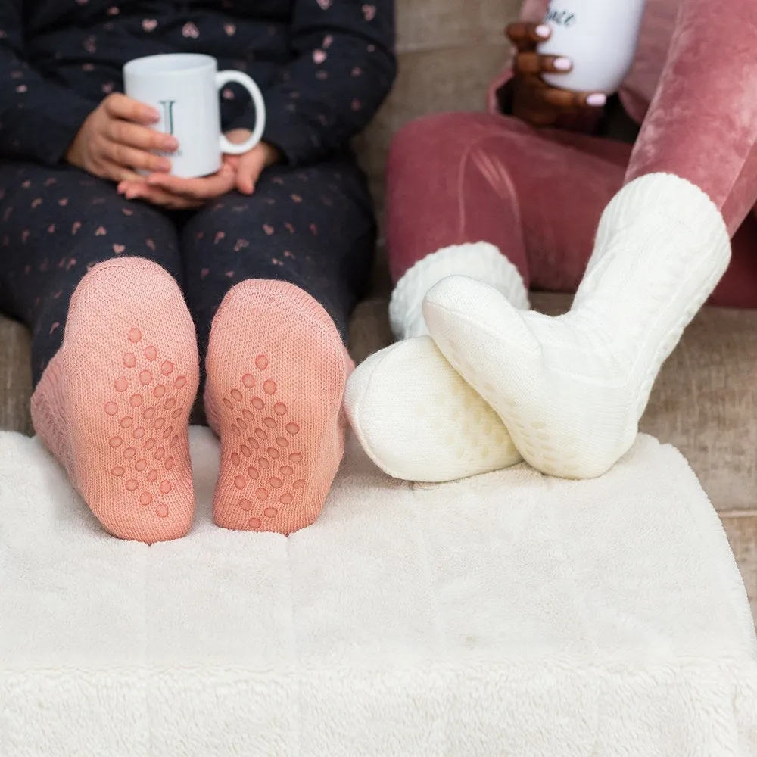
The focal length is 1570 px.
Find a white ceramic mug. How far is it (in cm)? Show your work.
Pixel: (191, 107)
Endpoints: (146, 57), (234, 154)
Size in the image = √((234 − 146)² + (154 − 57)²) = 131 px
Real size ≈ 11.5 cm
Distance from the camera = focal length × real size ÷ size in the image = 1570 × 11.5 ÷ 131 = 137.8 cm
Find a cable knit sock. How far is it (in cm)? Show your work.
Pixel: (601, 332)
Endpoints: (501, 416), (712, 203)
Size in the image = √((712 − 501)² + (416 − 203)²) = 300 px
Real size ≈ 23.0 cm
Distance from the camera = focal length × real size ÷ size in the image = 1570 × 23.0 ÷ 300 = 120.4 cm
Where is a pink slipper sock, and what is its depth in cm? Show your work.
Pixel: (125, 400)
Endpoints: (118, 260), (134, 539)
Size in the image = √((134 − 118)² + (539 − 260)²) = 279 px
Real size ≈ 20.0 cm
Distance from the camera = focal length × real size ÷ size in the image = 1570 × 20.0 ÷ 279 = 112.5 cm
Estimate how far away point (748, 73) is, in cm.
123.4
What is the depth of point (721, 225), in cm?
124.2
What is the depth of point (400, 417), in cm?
119.1
